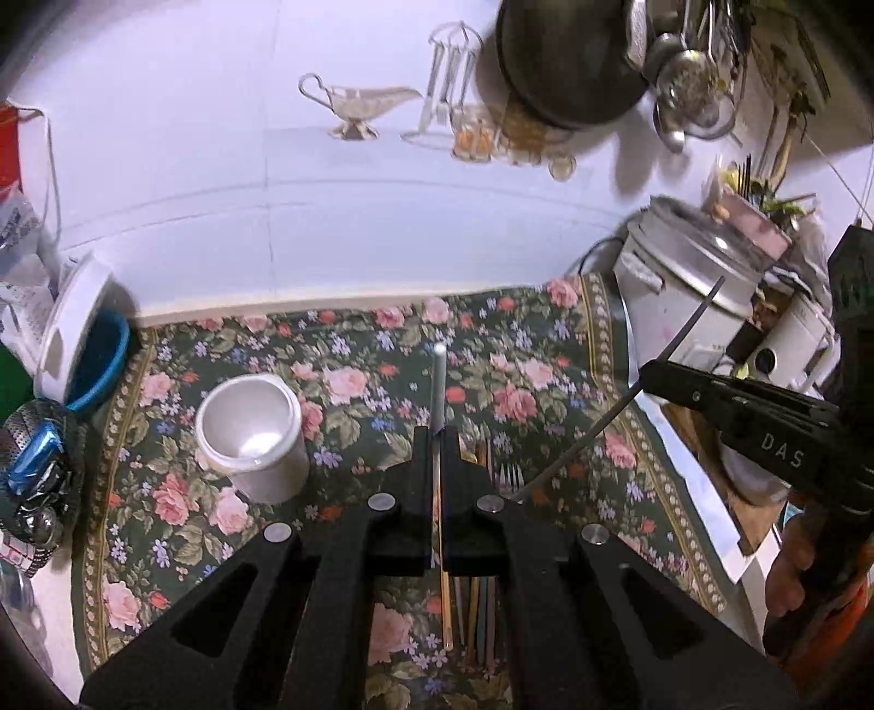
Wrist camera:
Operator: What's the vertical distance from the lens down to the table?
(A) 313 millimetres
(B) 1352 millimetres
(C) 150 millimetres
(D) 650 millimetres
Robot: A
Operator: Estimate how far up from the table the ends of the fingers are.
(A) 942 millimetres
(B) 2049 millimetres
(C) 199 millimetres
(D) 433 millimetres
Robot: C
